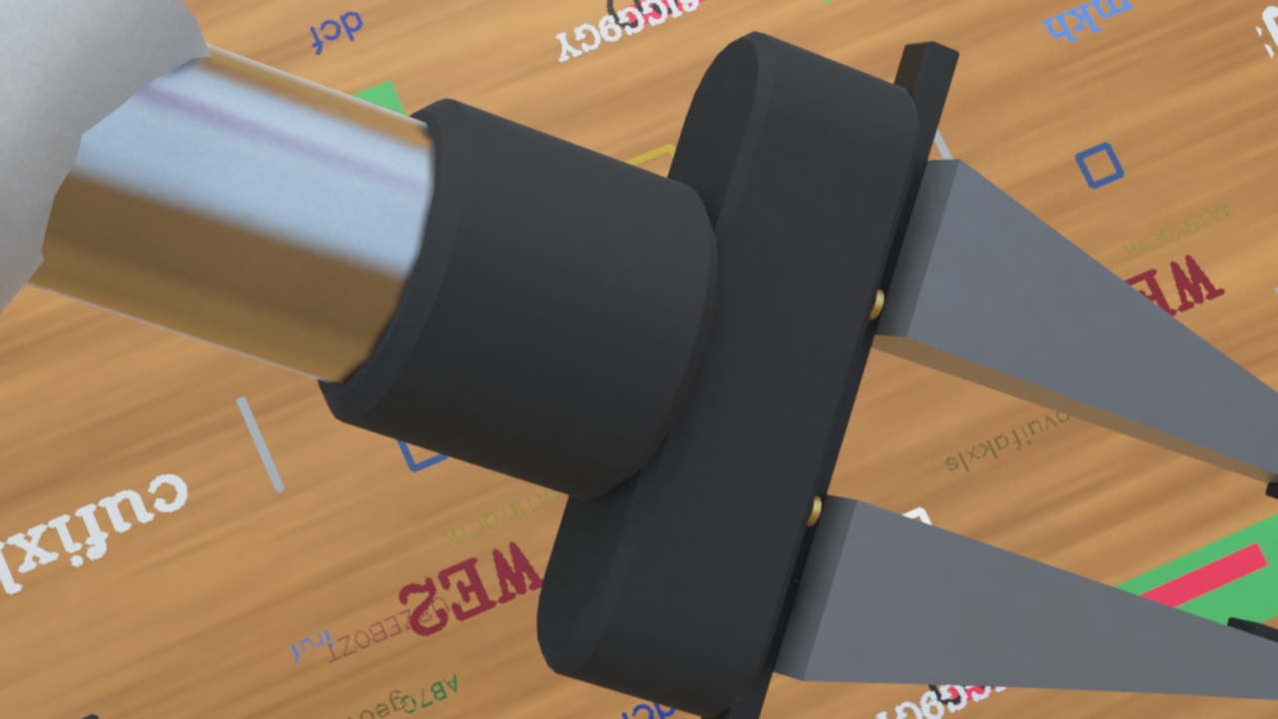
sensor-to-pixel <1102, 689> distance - 527 millimeters.
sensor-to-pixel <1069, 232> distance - 858 millimeters.
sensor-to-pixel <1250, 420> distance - 537 millimeters.
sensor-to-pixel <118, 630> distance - 800 millimeters.
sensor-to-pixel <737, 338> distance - 496 millimeters.
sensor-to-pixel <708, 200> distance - 502 millimeters.
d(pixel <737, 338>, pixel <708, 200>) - 23 millimeters.
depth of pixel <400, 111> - 844 millimeters.
